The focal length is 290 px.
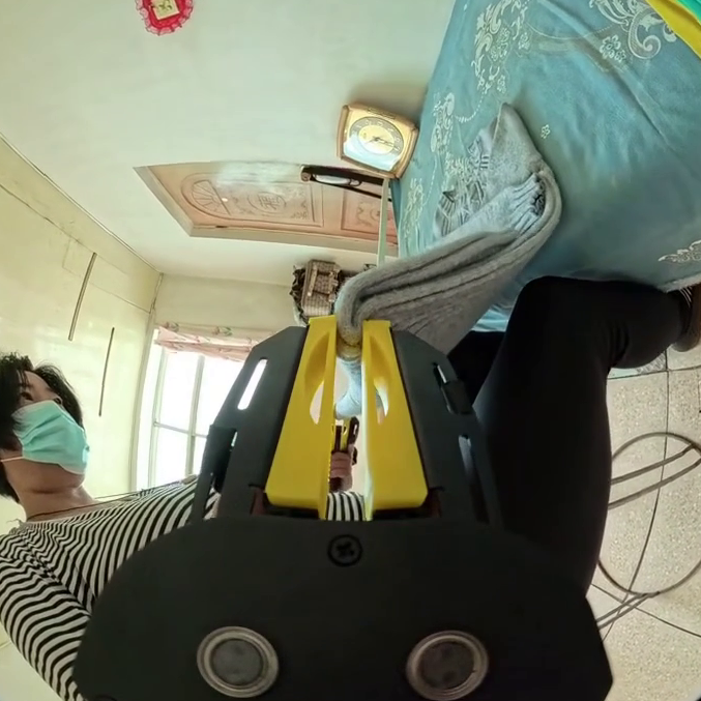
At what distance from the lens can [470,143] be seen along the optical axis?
0.495m

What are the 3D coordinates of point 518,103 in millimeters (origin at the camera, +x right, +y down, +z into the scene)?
(270, -383, 303)

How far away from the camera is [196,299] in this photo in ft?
9.768

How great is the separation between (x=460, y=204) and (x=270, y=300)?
2.760 m

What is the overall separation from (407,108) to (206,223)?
1.848 metres

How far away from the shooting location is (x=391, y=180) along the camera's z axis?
122.4 centimetres

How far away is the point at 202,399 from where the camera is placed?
3148 mm

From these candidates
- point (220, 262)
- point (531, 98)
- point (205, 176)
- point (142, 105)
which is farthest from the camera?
point (220, 262)

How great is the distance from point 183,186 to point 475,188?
6.380 feet

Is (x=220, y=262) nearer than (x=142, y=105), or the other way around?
(x=142, y=105)

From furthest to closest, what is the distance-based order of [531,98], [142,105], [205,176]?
[205,176]
[142,105]
[531,98]

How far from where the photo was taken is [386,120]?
89.8 cm

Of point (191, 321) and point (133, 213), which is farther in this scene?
point (191, 321)

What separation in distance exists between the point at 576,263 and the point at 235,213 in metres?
2.185

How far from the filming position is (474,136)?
473mm

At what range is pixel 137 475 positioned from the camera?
9.500ft

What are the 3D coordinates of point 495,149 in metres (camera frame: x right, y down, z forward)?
(0.234, -0.314, 0.355)

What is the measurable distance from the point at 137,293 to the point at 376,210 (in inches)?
105.63

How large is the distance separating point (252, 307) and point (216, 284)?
1.682ft

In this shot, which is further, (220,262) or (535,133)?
(220,262)

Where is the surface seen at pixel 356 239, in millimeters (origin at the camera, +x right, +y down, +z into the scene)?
(50, -876, 2178)

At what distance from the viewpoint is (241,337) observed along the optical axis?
2939mm

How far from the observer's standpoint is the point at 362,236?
6.975 feet
